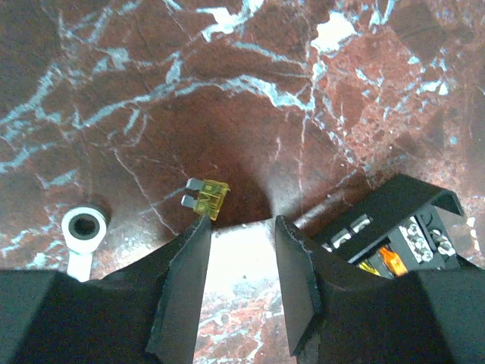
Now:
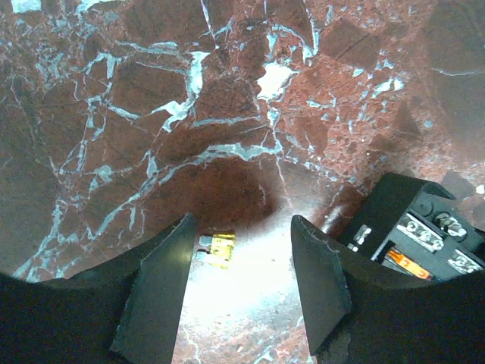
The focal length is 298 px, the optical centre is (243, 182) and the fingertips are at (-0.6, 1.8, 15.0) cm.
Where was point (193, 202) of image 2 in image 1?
[204, 129]
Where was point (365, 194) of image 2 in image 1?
[373, 187]
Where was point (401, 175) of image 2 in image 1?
[415, 179]
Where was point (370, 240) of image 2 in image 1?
[368, 231]
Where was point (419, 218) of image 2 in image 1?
[420, 224]
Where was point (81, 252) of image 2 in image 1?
[58, 138]
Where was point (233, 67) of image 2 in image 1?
out of view
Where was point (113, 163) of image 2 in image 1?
[133, 50]
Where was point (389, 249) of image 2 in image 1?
[383, 245]
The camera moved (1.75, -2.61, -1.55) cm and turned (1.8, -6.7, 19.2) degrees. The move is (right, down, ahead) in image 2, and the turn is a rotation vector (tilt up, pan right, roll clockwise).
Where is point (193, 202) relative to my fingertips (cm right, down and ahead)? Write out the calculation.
In image 1: (204, 129)
Lens distortion: small
Without the rotation = (204, 129) rotated by (-1.8, 6.7, -19.2) degrees = (225, 149)
Shift in y = 149 − 202 = -53 px
Pixels from centre = 149 − 182 = -33 px
Depth = (focal length × move down − pixels from centre × move ahead) / shift = (298 × (-2.61) − (-33) × (-1.55)) / (-53) = (-777.78 − 51.15) / (-53) = -828.93 / (-53) = 15.6 cm
Right of the camera = (x − centre x) × depth / focal length = (193 − 243) × 15.6 / 298 = -2.6 cm
Down from the camera = (y − centre y) × depth / focal length = (202 − 182) × 15.6 / 298 = 1.0 cm
From the fingertips = (right, down, depth) − fingertips = (-2.6, 1.0, 15.6) − (-0.6, 1.8, 15.0) = (-2.0, -0.8, 0.6) cm
Between the fingers? maybe
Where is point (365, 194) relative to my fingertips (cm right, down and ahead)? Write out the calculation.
In image 1: (373, 187)
Lens distortion: small
Without the rotation = (373, 187) rotated by (-1.8, 6.7, -19.2) degrees = (412, 145)
Shift in y = 145 − 194 = -49 px
Pixels from centre = 145 − 182 = -37 px
Depth = (focal length × move down − pixels from centre × move ahead) / shift = (298 × (-2.61) − (-37) × (-1.55)) / (-49) = (-777.78 − 57.35) / (-49) = -835.13 / (-49) = 17.0 cm
Right of the camera = (x − centre x) × depth / focal length = (365 − 243) × 17.0 / 298 = 7.0 cm
Down from the camera = (y − centre y) × depth / focal length = (194 − 182) × 17.0 / 298 = 0.7 cm
From the fingertips = (right, down, depth) − fingertips = (7.0, 0.7, 17.0) − (-0.6, 1.8, 15.0) = (7.6, -1.1, 2.0) cm
Between the fingers? no
